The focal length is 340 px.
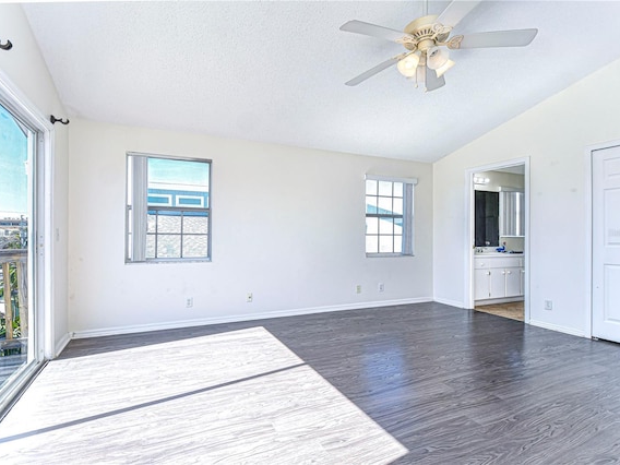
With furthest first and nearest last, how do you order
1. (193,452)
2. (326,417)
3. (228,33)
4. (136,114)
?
(136,114) → (228,33) → (326,417) → (193,452)

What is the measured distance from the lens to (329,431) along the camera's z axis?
1.89m

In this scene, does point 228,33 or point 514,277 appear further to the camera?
point 514,277

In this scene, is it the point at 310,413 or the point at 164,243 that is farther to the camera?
the point at 164,243

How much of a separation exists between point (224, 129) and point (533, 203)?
12.5 feet

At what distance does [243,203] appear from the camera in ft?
13.9

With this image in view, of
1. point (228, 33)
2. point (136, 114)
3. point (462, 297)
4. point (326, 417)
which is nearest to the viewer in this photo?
point (326, 417)

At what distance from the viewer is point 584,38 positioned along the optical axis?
318 cm

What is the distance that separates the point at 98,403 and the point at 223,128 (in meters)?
2.94

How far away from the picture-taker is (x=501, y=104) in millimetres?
4087

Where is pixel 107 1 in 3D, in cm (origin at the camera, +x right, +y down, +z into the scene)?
(-136, -155, 225)

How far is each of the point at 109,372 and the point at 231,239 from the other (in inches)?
77.0

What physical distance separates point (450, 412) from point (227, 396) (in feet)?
4.66

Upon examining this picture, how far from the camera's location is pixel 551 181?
407 centimetres

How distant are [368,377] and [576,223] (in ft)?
9.84

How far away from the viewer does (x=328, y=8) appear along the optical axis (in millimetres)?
2500

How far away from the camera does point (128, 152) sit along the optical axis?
3.67 m

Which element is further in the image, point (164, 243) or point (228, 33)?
point (164, 243)

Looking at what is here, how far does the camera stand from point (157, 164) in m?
3.89

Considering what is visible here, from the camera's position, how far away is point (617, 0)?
110 inches

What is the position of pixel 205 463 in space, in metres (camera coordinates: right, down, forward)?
(-0.50, 1.10, 1.61)

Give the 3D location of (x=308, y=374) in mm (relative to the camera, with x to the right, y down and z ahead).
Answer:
(-15, 1100, 2648)

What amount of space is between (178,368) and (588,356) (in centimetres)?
359
